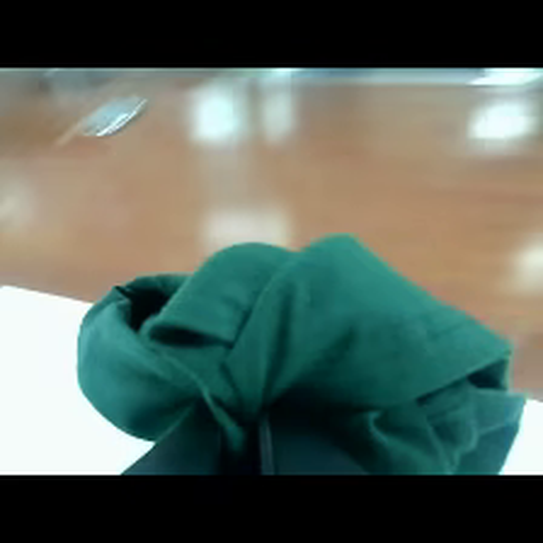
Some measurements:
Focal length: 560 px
Need depth of the spot at (64, 323) from the camera.
(A) 87.6 centimetres
(B) 125.5 centimetres

A

Next, the distance between the spot at (37, 398) and the spot at (73, 323).
(A) 29.2 centimetres
(B) 63.0 centimetres
(C) 13.6 centimetres

C

Give me the depth of the spot at (73, 323).
(A) 154.0 centimetres
(B) 87.5 centimetres
(C) 49.7 centimetres

B

Any idea how far the spot at (18, 408) is from the spot at (66, 313)?
(A) 32.8 centimetres
(B) 8.9 centimetres
(C) 17.1 centimetres
(D) 62.8 centimetres

C

distance from camera to the spot at (64, 384)?
(A) 162.3 centimetres
(B) 80.5 centimetres
(C) 327.2 centimetres

B

What depth would a depth sensor at the camera report for the spot at (47, 321)?
(A) 42.4 centimetres
(B) 88.6 centimetres

B

distance camera the spot at (18, 408)
(A) 168.3 centimetres
(B) 78.6 centimetres

B

Depth to the spot at (37, 398), please.
(A) 79.2 centimetres
(B) 120.0 centimetres

A

